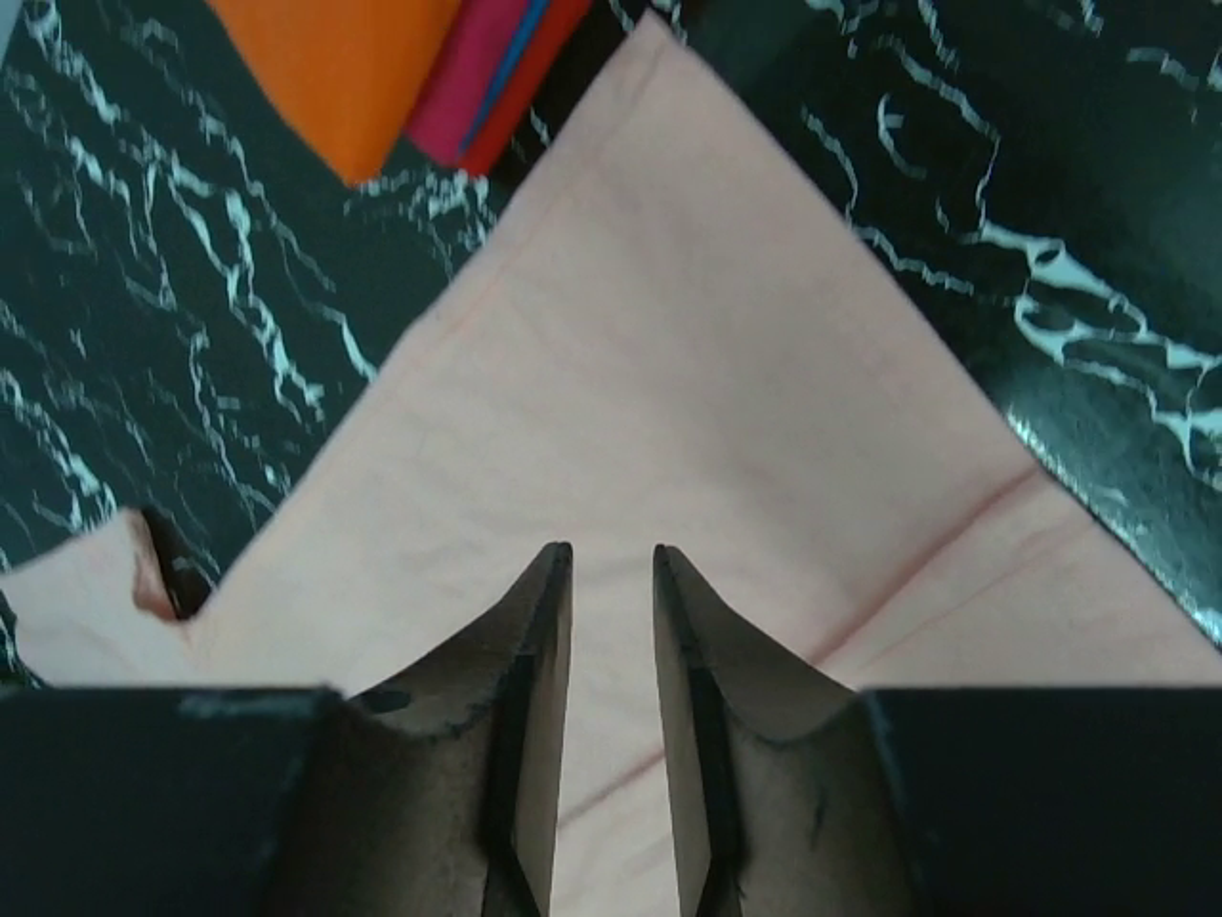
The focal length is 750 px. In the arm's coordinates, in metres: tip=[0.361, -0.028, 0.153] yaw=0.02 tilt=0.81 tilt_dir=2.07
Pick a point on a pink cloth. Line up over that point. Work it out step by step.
Pink cloth: at (482, 33)
Going straight down, the gripper lands at: (781, 458)
Gap right in the picture ≈ -0.089 m
Gap up in the picture ≈ 0.143 m
Picture right, in the arm's axes = (cos(yaw), sin(yaw)) = (cos(0.02), sin(0.02)) = (1.000, 0.020)
Picture up, in the arm's axes = (-sin(yaw), cos(yaw)) = (-0.020, 1.000)
Move = gap right × picture right + gap up × picture up = -0.089 × (1.000, 0.020) + 0.143 × (-0.020, 1.000) = (-0.092, 0.141) m
Goal = tip + move = (0.361, -0.028) + (-0.092, 0.141) = (0.269, 0.113) m
Length of the move = √((-0.092)² + 0.141²) = 0.168 m
Lined up already (within 0.02 m)? 0.168 ≥ 0.02, so no
